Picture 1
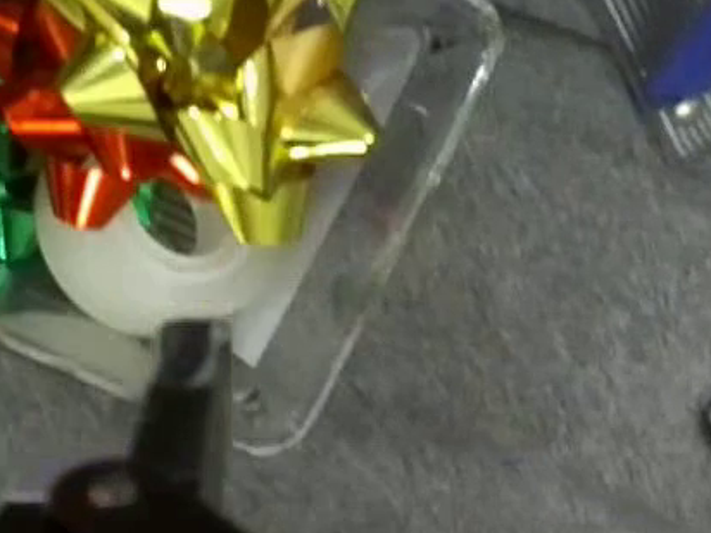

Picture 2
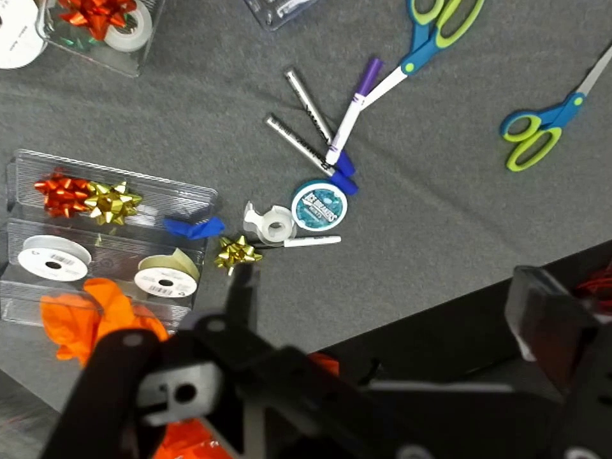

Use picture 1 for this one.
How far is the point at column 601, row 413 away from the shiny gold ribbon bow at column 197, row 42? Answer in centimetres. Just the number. 18.6
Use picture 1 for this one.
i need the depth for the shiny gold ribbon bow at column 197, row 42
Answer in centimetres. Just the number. 21.9
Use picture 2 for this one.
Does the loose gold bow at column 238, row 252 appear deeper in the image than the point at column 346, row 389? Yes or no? Yes
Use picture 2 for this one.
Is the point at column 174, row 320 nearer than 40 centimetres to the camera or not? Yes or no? No
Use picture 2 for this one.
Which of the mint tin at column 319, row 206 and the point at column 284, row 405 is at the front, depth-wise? point at column 284, row 405
